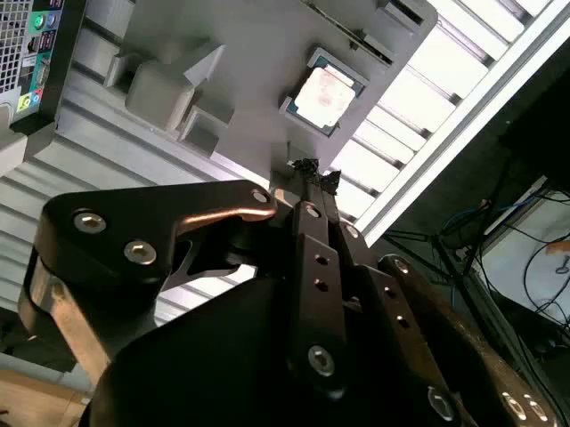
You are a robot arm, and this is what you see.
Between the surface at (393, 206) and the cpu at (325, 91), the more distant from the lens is the surface at (393, 206).
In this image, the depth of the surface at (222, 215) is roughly 10 centimeters.
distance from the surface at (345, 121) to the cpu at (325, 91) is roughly 4 centimeters
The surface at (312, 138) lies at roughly 34 centimeters from the camera.
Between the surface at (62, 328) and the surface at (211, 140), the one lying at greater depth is the surface at (211, 140).
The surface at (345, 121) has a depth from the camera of 33 centimeters.
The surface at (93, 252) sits 7 centimeters from the camera.
